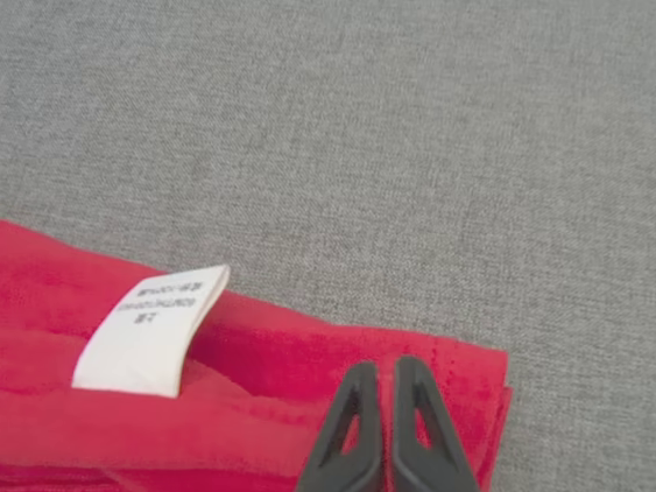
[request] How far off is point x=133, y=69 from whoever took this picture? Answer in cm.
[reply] 20.0 cm
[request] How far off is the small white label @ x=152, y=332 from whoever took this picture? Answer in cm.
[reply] 11.9 cm
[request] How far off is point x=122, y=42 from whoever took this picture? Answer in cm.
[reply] 20.8 cm
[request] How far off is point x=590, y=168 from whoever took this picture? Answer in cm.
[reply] 16.2 cm
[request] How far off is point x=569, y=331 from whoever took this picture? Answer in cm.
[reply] 14.0 cm
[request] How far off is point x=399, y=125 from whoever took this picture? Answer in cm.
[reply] 17.5 cm
